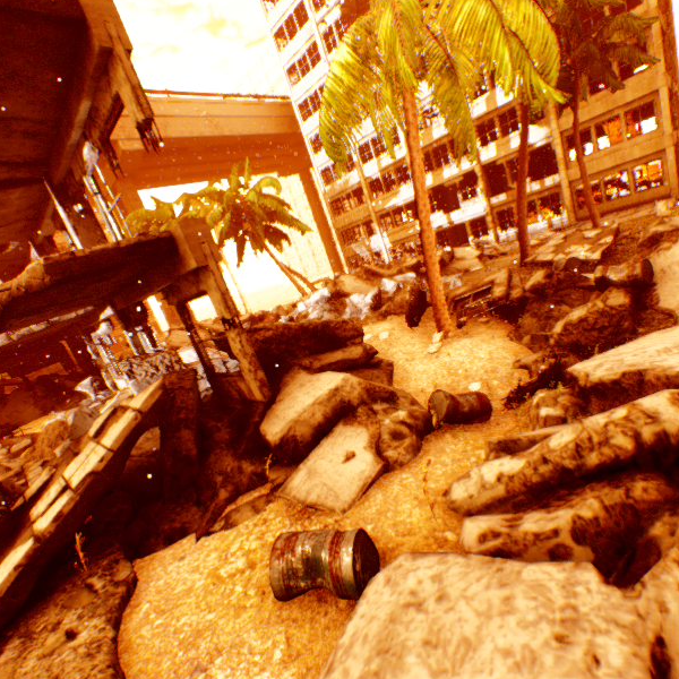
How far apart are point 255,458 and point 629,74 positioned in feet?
154

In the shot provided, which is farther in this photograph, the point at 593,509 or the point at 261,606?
the point at 261,606

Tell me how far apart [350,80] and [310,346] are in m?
4.98

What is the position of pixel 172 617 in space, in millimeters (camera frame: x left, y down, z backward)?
(1664, 2768, -3541)

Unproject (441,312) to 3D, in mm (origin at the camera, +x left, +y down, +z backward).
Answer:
(-2708, -697, -9628)

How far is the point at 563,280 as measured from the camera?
8.59 m

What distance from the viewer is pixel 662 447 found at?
2.70m

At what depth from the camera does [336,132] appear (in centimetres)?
679

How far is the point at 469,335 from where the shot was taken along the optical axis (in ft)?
32.4

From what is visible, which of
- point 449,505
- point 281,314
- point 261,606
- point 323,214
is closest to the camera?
point 261,606

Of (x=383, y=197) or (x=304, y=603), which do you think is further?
(x=383, y=197)

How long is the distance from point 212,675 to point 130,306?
7.92 meters

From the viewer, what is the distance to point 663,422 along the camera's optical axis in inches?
105

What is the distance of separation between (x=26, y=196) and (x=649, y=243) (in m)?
14.0

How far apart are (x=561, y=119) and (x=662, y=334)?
23538mm

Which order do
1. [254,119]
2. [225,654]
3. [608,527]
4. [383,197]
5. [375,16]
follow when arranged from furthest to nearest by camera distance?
[254,119], [383,197], [375,16], [225,654], [608,527]

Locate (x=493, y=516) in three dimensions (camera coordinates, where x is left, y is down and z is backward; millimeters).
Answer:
(-1305, 1500, -3043)

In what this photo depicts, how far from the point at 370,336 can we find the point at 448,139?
22.5m

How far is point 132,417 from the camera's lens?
4.72 metres

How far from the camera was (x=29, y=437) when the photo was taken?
11.2 m

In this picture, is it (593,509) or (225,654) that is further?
(225,654)

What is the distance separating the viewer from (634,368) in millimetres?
4091

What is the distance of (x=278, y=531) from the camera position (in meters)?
4.18
